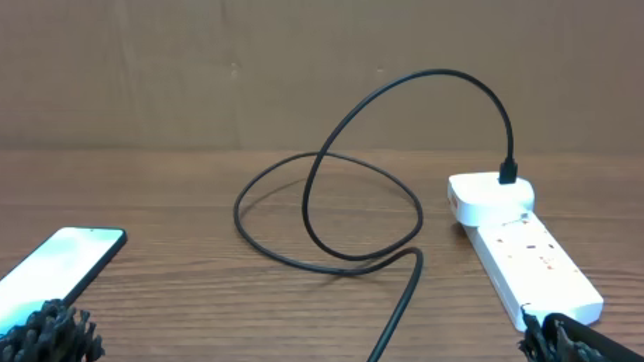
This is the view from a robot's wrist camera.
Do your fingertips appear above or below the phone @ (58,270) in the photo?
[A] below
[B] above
A

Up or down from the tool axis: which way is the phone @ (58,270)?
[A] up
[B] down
B

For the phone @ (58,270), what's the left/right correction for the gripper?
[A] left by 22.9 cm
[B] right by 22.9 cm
A

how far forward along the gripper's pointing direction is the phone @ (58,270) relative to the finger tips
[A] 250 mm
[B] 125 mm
A

